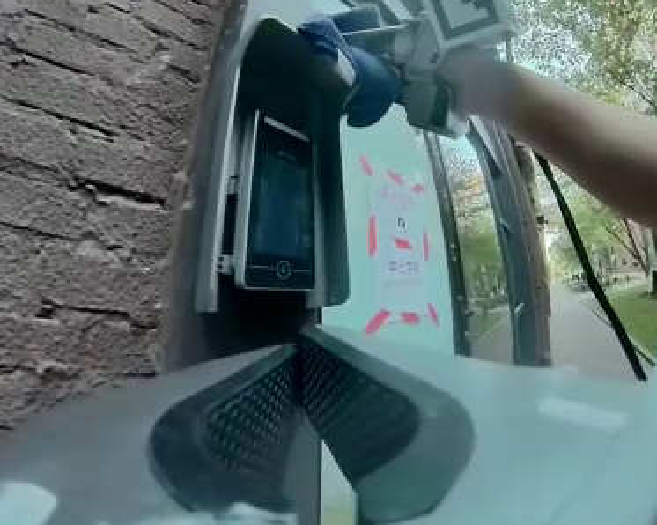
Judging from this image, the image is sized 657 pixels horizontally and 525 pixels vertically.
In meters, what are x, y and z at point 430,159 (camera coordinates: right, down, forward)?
(0.445, -0.422, 1.048)

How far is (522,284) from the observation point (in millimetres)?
2795

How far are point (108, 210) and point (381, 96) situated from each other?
1.066 ft

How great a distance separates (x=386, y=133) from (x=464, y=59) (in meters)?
0.69

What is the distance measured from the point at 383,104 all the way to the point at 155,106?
0.938ft

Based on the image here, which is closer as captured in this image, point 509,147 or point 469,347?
point 469,347

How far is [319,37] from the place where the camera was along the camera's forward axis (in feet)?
0.64

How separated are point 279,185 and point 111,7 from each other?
0.38 metres

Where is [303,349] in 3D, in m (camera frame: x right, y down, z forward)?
(-0.010, 0.036, 0.110)

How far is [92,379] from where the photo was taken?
0.21m

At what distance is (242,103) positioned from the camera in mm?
200

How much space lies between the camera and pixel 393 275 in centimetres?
72.5

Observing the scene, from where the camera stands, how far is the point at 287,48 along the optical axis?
7.55 inches

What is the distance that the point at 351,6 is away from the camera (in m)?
0.86

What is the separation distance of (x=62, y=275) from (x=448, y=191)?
3.977 feet

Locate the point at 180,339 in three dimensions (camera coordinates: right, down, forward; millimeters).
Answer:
(-122, 70, 209)

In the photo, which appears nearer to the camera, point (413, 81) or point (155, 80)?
point (413, 81)

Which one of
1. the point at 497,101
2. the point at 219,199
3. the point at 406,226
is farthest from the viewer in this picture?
the point at 406,226

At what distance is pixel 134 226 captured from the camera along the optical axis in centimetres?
24.6

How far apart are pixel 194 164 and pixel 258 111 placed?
90mm

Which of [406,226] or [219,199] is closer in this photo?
[219,199]

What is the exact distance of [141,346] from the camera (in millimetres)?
247

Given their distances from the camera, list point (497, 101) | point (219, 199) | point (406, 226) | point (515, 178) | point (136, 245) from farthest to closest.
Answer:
point (515, 178) → point (406, 226) → point (136, 245) → point (497, 101) → point (219, 199)
